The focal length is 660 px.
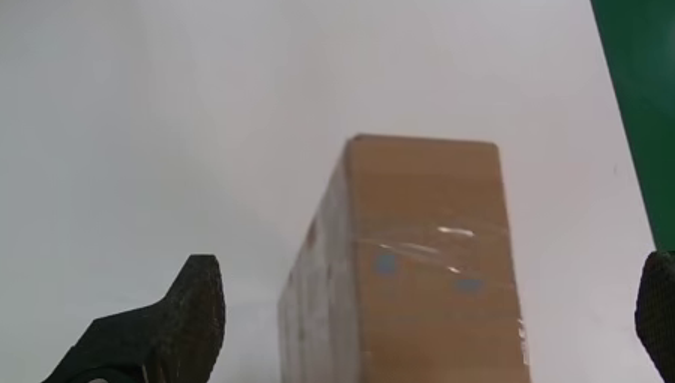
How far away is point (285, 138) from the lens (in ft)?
1.28

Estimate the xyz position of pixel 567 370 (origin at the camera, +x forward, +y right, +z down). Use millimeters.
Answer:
(359, 132, 102)

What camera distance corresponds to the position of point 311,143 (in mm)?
389

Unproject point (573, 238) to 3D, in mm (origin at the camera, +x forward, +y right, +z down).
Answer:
(385, 143, 28)

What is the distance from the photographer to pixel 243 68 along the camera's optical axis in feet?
1.32

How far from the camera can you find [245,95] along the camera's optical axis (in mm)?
396

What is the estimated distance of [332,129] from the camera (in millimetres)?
392

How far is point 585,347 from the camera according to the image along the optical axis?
36.4 centimetres

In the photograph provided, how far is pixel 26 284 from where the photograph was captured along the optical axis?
354 mm

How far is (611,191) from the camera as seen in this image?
0.40 meters

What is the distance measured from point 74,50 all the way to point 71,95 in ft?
0.09

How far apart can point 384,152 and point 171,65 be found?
232 mm

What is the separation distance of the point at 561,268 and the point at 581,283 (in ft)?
0.05

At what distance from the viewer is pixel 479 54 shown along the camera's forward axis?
0.42m

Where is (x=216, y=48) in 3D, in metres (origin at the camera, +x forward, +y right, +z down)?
(0.403, -0.070, -0.084)

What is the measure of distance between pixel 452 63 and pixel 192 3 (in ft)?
0.53

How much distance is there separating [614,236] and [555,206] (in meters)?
0.04

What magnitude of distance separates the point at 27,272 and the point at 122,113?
0.335 ft
